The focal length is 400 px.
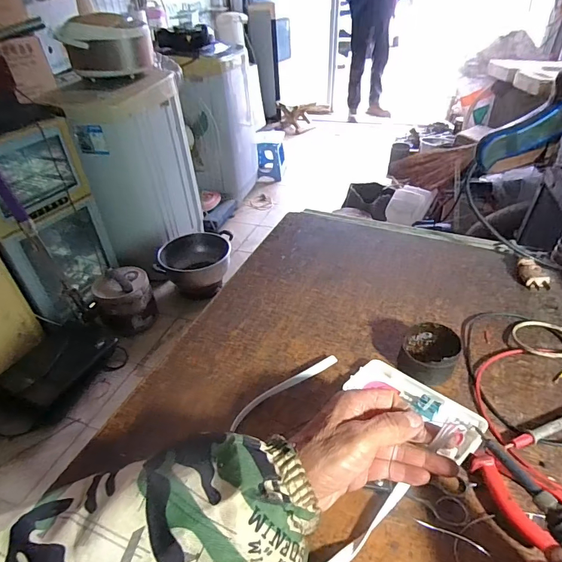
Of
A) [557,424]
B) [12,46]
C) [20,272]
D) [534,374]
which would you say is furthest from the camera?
[12,46]

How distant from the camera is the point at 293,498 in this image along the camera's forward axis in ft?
0.85

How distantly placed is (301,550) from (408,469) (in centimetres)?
12.1

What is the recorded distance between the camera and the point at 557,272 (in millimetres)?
570

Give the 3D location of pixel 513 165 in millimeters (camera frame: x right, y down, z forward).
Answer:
(965, -470, 1762)

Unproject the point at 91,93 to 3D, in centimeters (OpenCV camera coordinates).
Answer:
(-71.9, -69.4, 154.4)

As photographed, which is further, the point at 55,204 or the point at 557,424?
the point at 55,204

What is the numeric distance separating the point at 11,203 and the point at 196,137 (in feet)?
3.69

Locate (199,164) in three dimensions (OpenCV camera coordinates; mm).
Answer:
(-444, -612, 2182)

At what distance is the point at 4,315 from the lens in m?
1.24

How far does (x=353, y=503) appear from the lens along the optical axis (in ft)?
1.05

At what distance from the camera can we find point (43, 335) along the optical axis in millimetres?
1406

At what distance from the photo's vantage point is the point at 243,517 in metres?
0.23

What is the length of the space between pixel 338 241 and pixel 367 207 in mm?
1540

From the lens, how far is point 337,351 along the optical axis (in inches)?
17.99

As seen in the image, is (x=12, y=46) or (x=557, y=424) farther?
(x=12, y=46)

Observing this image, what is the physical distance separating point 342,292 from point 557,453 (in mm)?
289

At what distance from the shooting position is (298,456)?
27.2cm

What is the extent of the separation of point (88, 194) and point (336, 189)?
1.55m

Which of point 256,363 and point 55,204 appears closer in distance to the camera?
point 256,363

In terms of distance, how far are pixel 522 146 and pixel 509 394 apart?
30.8 cm

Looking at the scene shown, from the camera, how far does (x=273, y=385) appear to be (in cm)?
41.9

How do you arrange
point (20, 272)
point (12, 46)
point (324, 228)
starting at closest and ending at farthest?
point (324, 228), point (20, 272), point (12, 46)
